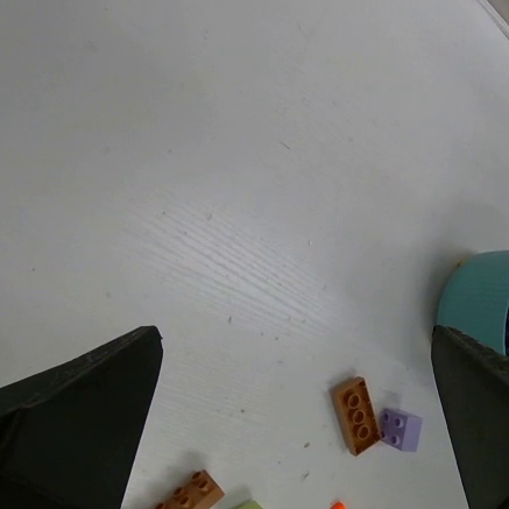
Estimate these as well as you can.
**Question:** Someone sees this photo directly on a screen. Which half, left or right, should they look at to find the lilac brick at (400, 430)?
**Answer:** right

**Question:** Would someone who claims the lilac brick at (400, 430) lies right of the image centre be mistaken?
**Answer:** no

